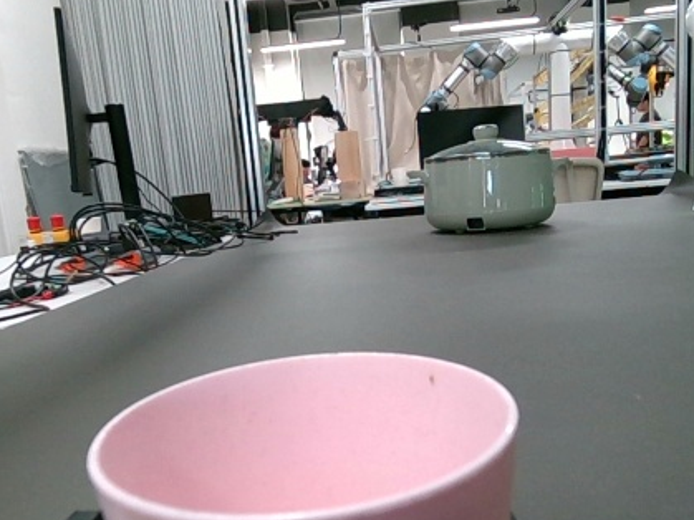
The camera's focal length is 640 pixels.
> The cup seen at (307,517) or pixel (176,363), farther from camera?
Pixel (176,363).
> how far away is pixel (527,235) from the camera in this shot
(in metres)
Roughly 1.075 metres.
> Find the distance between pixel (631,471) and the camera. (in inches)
Roughly 9.6 inches.
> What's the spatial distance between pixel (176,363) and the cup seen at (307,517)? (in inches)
Roughly 15.8 inches.
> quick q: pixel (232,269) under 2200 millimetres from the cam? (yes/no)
Yes.
